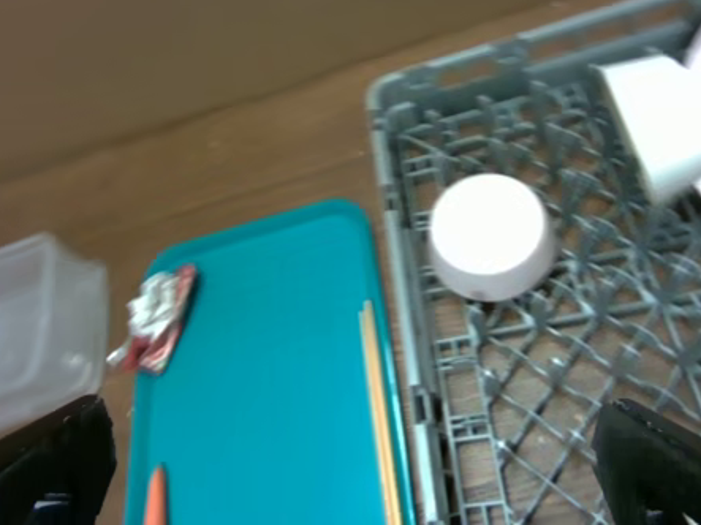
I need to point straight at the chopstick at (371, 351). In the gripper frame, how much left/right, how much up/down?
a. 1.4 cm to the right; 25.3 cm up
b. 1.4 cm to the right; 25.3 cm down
b

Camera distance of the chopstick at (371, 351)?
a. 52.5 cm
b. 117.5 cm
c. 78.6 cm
a

